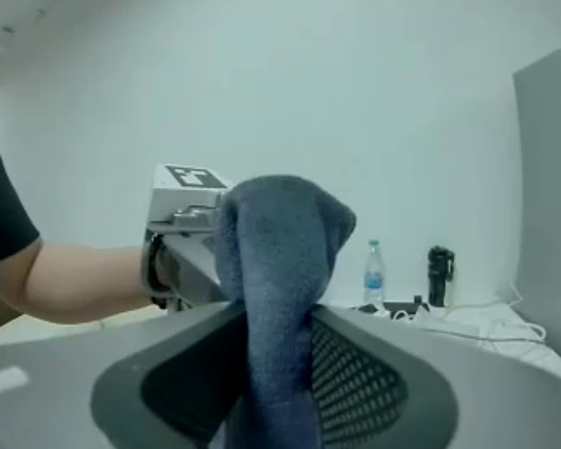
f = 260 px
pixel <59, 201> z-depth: 145.5 centimeters
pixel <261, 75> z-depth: 89.1 centimeters
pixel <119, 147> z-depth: 118.5 centimeters
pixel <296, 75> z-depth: 85.2 centimeters
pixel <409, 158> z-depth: 78.9 centimeters
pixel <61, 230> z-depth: 149.3 centimeters
